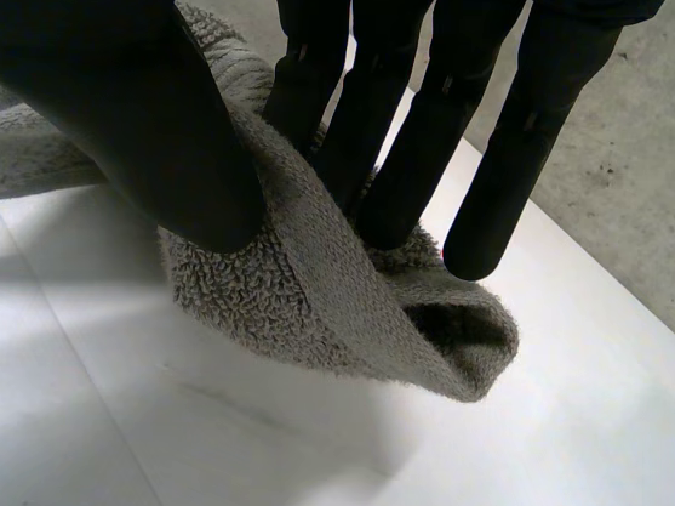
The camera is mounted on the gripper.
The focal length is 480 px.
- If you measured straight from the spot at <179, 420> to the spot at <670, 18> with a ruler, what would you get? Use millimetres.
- About 566 millimeters apart.
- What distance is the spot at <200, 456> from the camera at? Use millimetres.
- 147 millimeters, roughly.
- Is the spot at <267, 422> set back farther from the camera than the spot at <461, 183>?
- No.
